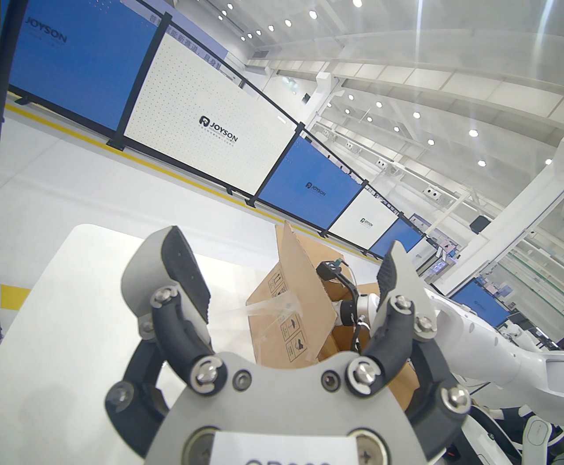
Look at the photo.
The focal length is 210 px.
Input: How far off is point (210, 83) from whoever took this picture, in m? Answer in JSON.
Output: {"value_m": 1.852}
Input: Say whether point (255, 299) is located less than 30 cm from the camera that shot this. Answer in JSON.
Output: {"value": false}
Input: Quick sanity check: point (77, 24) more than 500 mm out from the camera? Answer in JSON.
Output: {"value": true}
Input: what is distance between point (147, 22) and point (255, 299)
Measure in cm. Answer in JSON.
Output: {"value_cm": 222.2}
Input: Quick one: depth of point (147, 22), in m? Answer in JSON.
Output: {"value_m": 1.448}
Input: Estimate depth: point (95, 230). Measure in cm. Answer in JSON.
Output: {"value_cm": 44.2}
